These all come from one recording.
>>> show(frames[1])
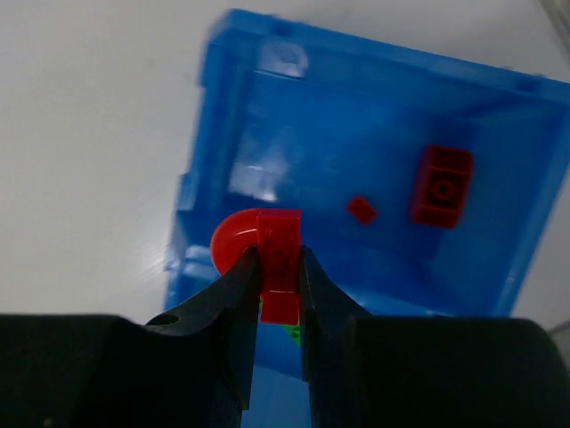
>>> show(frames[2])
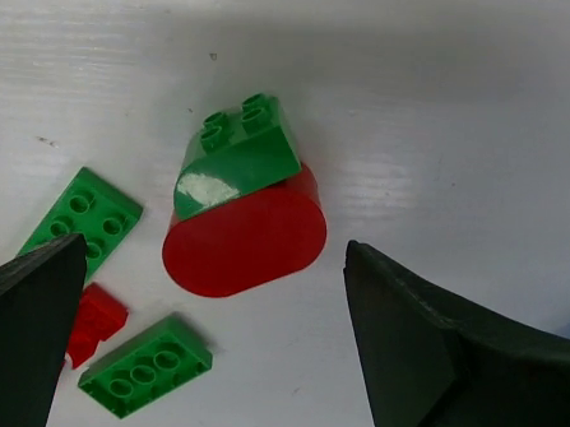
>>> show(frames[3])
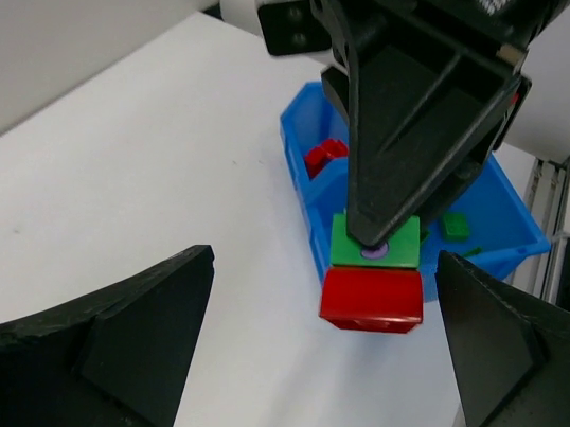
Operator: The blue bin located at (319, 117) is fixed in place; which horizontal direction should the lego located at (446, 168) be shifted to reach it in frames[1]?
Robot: Left
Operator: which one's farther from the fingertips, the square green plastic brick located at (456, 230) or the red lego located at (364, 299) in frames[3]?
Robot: The square green plastic brick
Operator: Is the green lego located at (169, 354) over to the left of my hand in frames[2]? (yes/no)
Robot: Yes
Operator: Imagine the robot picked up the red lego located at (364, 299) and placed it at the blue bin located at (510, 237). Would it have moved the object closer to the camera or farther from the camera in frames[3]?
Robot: Farther
